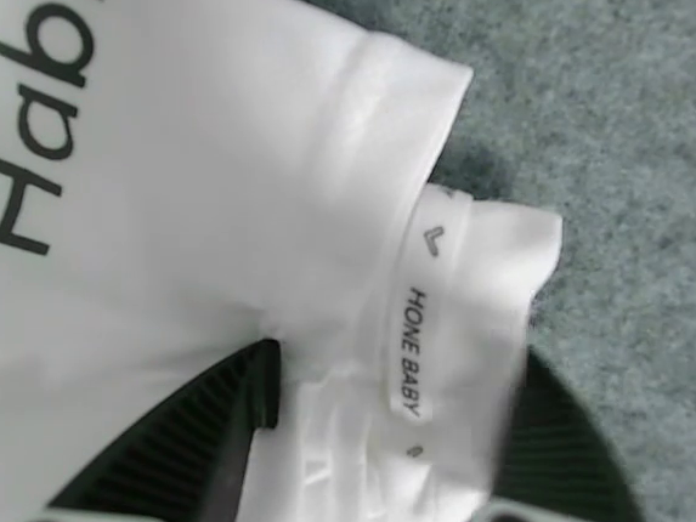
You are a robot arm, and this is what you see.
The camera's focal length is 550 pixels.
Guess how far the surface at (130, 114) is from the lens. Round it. 12 cm
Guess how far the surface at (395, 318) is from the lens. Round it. 12 cm
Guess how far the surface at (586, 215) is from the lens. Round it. 12 cm
